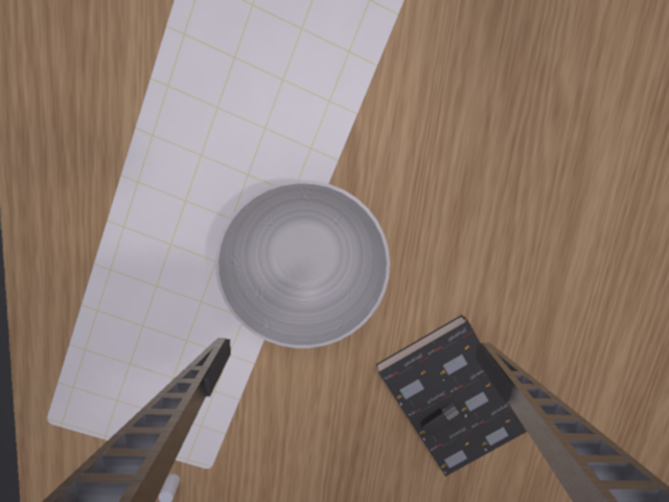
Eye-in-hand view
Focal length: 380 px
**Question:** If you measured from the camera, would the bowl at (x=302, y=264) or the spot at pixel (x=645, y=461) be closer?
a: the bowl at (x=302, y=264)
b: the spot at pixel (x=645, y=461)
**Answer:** a

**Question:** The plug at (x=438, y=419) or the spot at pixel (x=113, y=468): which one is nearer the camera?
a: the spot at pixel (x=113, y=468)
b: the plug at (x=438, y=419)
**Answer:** a

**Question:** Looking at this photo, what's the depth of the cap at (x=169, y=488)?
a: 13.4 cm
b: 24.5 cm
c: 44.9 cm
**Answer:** c

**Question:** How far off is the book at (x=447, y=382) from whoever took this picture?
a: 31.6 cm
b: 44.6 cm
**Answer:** b

